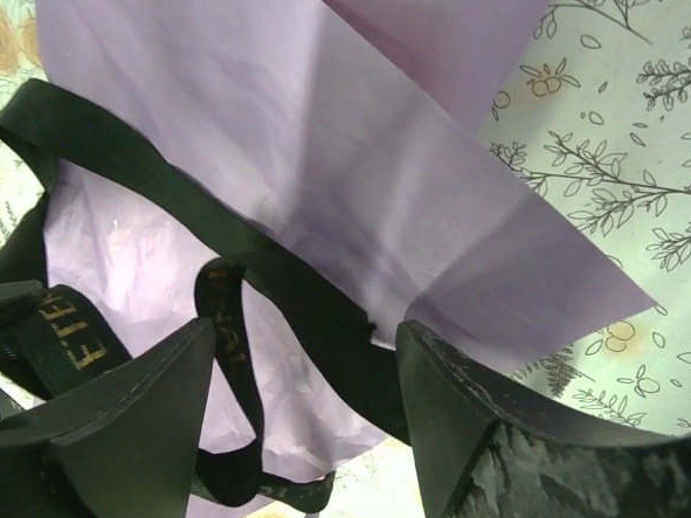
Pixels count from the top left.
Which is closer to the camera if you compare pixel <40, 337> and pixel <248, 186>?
Pixel <40, 337>.
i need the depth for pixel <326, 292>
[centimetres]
About 17.5 cm.
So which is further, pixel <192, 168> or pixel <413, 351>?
Pixel <192, 168>.
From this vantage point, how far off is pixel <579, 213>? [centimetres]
About 18.3 cm.
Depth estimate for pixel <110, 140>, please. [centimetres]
About 18.7 cm.
